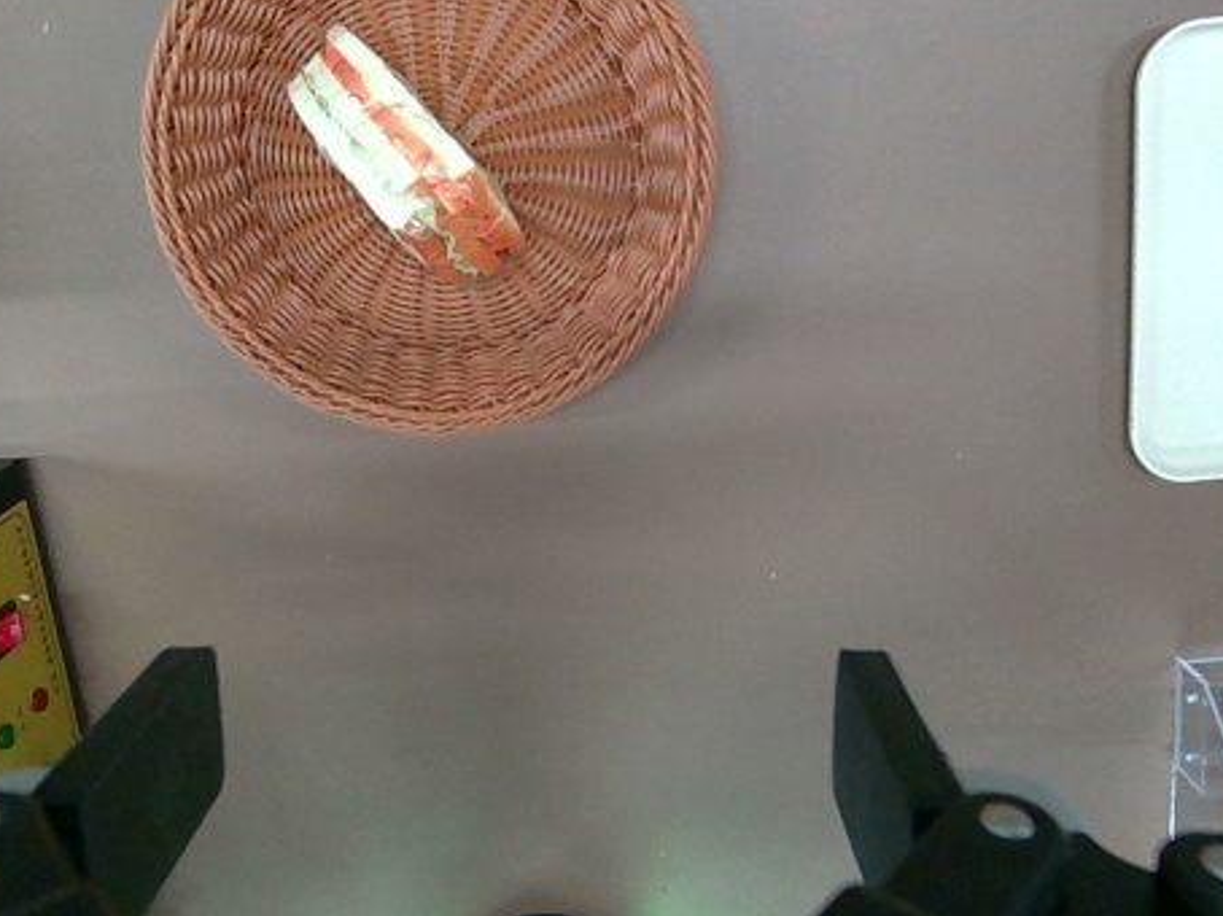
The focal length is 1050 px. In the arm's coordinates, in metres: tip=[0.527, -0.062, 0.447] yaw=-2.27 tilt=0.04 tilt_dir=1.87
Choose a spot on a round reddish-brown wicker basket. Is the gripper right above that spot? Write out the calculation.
Round reddish-brown wicker basket: pixel (634, 278)
Going straight down, the gripper lands at: (604, 273)
Offset right in the image ~ 0.017 m
Offset up in the image ~ -0.001 m
Image right, in the arm's axes = (cos(yaw), sin(yaw)) = (cos(-2.27), sin(-2.27)) = (-0.644, -0.765)
Image up, in the arm's axes = (-sin(yaw), cos(yaw)) = (0.765, -0.644)
Move = offset right * image right + offset up * image up = 0.017 * (-0.644, -0.765) + (-0.001) * (0.765, -0.644) = (-0.012, -0.012) m
New position = tip + move = (0.527, -0.062) + (-0.012, -0.012) = (0.515, -0.074) m
Distance to move = sqrt((-0.012)**2 + (-0.012)**2) = 0.017 m
Lined up (within 0.02 m)? 0.017 < 0.02, so yes
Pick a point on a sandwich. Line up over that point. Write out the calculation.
Sandwich: pixel (402, 154)
Going straight down, the gripper lands at: (604, 273)
Offset right in the image ~ -0.088 m
Offset up in the image ~ 0.069 m
Image right, in the arm's axes = (cos(yaw), sin(yaw)) = (cos(-2.27), sin(-2.27)) = (-0.644, -0.765)
Image up, in the arm's axes = (-sin(yaw), cos(yaw)) = (0.765, -0.644)
Move = offset right * image right + offset up * image up = -0.088 * (-0.644, -0.765) + 0.069 * (0.765, -0.644) = (0.109, 0.023) m
New position = tip + move = (0.527, -0.062) + (0.109, 0.023) = (0.636, -0.039) m
Distance to move = sqrt(0.109**2 + 0.023**2) = 0.111 m
Lined up already (within 0.02 m)? 0.111 >= 0.02, so no
